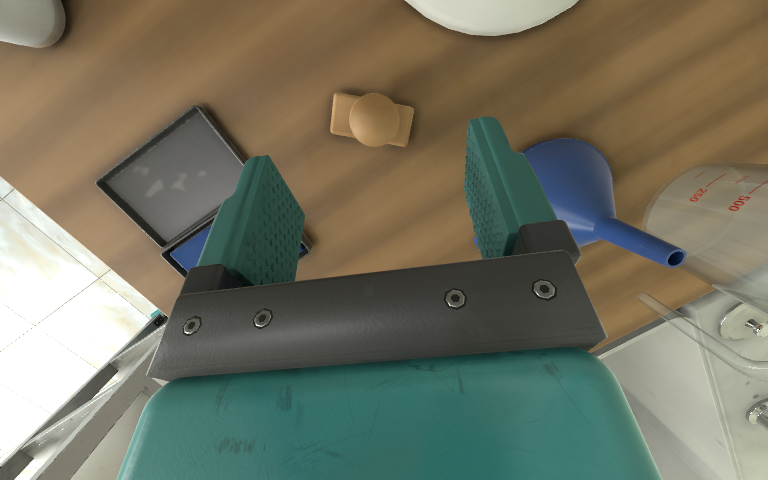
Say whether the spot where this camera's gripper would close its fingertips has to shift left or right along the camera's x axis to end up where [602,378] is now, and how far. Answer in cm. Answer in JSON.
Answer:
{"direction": "right", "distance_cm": 4.1}

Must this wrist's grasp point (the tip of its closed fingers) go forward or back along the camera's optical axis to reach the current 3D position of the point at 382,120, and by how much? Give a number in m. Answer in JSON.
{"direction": "forward", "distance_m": 0.047}

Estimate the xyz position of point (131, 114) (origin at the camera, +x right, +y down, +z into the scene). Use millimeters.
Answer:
(-196, -97, 233)

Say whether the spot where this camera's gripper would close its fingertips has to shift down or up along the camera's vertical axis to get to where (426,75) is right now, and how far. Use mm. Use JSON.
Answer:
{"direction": "up", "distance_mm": 102}

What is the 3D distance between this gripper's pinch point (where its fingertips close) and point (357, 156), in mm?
136

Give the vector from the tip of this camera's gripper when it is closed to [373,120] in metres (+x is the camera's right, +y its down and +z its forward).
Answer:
(-0.002, -0.041, 0.046)

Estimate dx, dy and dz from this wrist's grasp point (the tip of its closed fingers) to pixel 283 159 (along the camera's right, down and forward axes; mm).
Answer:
(-81, -40, 125)

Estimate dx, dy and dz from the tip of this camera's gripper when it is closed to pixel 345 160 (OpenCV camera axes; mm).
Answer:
(-29, -40, 128)

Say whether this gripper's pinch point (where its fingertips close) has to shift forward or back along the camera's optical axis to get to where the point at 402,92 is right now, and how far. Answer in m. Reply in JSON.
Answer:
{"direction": "forward", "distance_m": 0.112}

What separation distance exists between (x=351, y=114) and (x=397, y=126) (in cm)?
2.8

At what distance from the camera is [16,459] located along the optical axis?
66.6cm

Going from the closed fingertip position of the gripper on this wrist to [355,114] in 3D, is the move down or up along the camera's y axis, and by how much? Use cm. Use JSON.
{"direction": "up", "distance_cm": 4.6}

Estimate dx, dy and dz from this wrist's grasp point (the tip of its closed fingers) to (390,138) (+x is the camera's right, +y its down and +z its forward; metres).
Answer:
(0.008, -0.034, 0.057)

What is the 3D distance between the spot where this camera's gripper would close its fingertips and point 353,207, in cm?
14.6

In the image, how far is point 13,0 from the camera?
17.4 cm

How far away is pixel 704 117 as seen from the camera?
265mm

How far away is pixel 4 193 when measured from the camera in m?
1.081

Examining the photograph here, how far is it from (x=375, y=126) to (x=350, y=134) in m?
0.064

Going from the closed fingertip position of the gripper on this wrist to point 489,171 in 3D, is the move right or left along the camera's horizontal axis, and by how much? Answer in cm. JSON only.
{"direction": "right", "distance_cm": 3.6}

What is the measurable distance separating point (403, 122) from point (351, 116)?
0.217 ft
